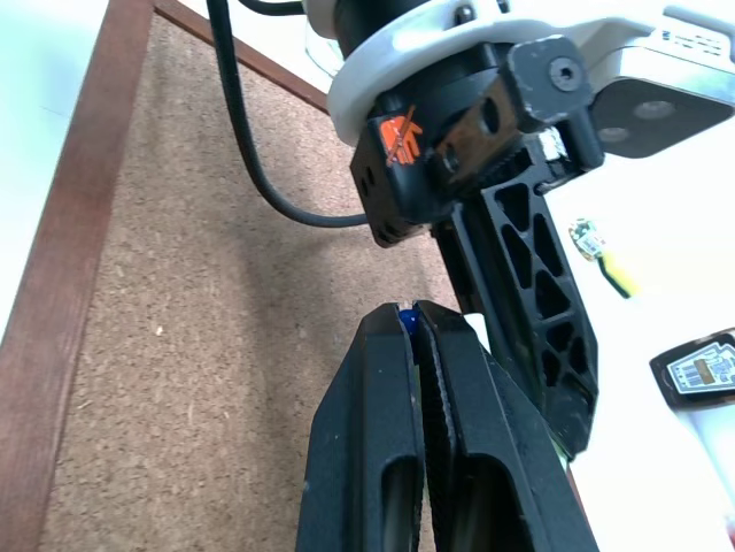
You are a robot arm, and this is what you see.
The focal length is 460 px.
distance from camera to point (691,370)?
52.8 cm

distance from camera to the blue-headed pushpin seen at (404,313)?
9.3 cm

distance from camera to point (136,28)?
20.2 cm

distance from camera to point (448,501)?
6.3 cm

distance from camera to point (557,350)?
11.3 cm

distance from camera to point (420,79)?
10.9 cm

